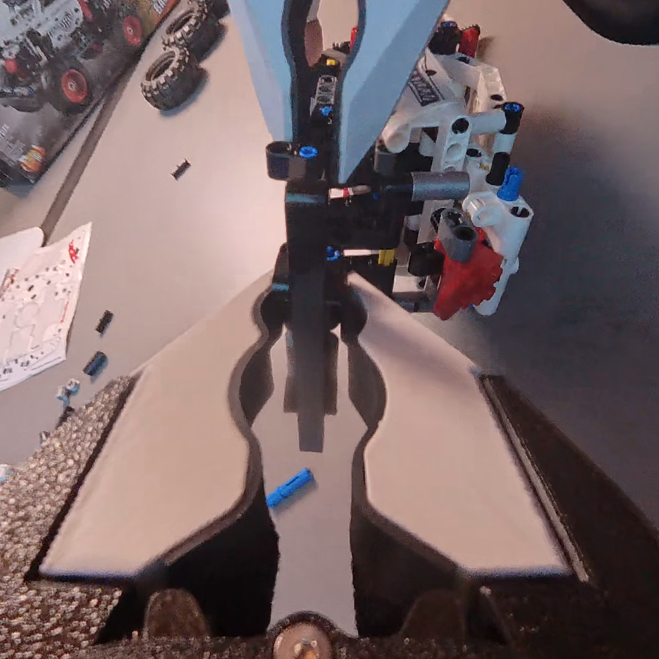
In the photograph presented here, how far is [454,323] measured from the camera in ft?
0.709

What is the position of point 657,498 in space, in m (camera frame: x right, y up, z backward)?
(0.099, -0.051, -0.156)

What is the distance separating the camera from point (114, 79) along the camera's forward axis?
543 mm

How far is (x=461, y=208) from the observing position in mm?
158

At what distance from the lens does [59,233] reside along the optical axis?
447 millimetres

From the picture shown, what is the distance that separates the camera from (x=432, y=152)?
162 millimetres

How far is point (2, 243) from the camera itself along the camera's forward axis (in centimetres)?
49.2

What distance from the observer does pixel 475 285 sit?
156mm

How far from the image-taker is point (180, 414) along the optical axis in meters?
0.087

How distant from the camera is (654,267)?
186 millimetres

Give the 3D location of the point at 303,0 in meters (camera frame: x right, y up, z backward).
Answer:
(-0.007, 0.086, -0.134)
